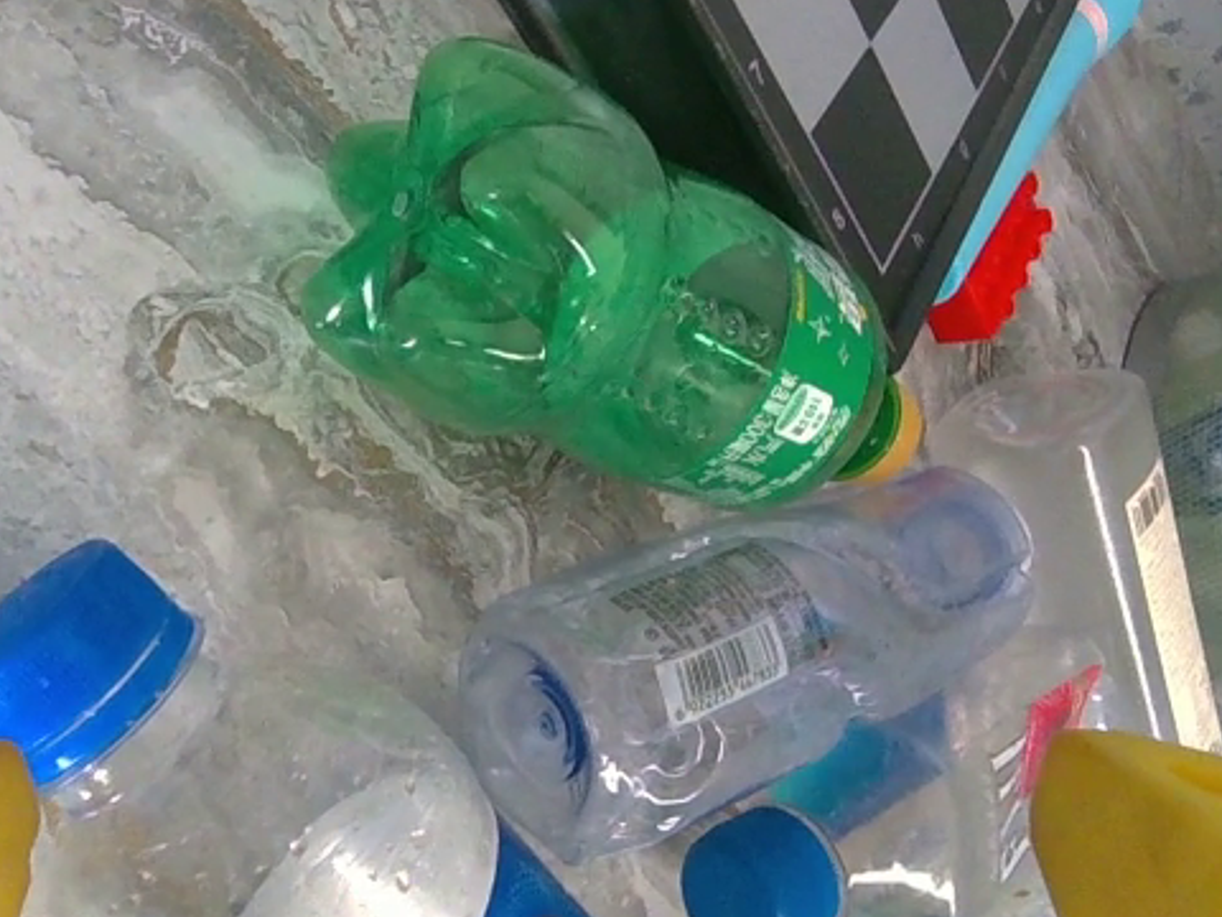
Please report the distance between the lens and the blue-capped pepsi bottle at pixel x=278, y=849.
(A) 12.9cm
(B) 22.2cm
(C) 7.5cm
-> A
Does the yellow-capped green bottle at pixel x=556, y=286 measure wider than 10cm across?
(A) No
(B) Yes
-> A
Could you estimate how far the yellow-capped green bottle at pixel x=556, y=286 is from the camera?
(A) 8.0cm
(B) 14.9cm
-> B
